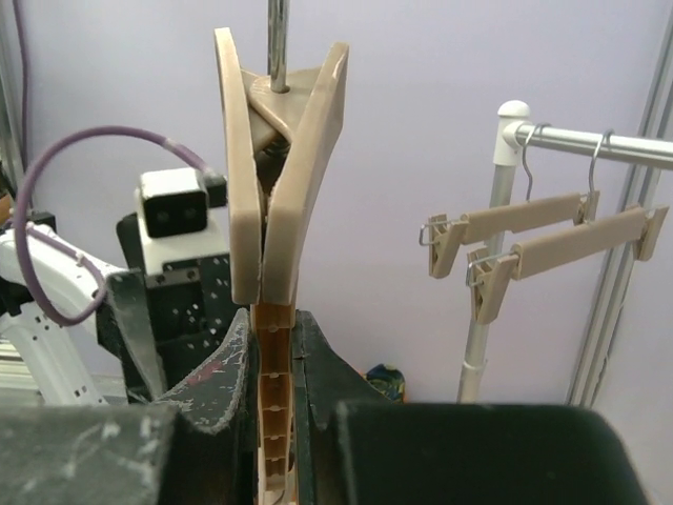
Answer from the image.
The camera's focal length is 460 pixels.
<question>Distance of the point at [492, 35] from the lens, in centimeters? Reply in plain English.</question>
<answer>The distance from the camera to the point at [492, 35] is 67.8 cm.</answer>
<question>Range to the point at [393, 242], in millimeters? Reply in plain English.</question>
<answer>The z-distance from the camera to the point at [393, 242] is 793 mm.</answer>
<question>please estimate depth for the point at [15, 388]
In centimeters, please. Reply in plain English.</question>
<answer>The camera sees the point at [15, 388] at a depth of 83.9 cm.</answer>
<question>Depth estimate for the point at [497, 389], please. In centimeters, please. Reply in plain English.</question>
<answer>The distance from the camera to the point at [497, 389] is 90.3 cm.</answer>
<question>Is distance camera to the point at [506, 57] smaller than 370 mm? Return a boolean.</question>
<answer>False</answer>
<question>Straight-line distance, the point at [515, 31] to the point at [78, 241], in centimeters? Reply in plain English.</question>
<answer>A string stretched from the point at [515, 31] to the point at [78, 241] would measure 79.8 cm.</answer>
